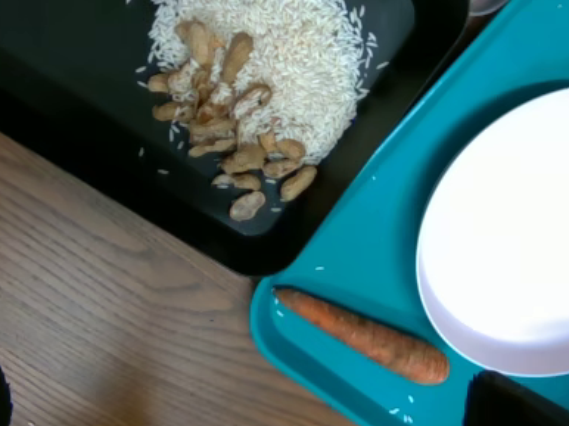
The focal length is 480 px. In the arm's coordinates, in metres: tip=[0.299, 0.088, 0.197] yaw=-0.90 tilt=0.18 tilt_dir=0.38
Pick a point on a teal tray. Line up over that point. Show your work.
Teal tray: at (566, 39)
Where the gripper would land: (221, 182)
Error right in the image ≈ 0.197 m
Error up in the image ≈ 0.085 m
Image right, in the arm's axes = (cos(yaw), sin(yaw)) = (cos(-0.90), sin(-0.90)) = (0.622, -0.783)
Image up, in the arm's axes = (-sin(yaw), cos(yaw)) = (0.783, 0.622)
Move = error right × image right + error up × image up = 0.197 × (0.622, -0.783) + 0.085 × (0.783, 0.622) = (0.189, -0.101) m
Goal = tip + move = (0.299, 0.088) + (0.189, -0.101) = (0.488, -0.013) m
Distance to move = √(0.189² + (-0.101)²) = 0.214 m
Lined up already (within 0.02 m)? 0.214 ≥ 0.02, so no
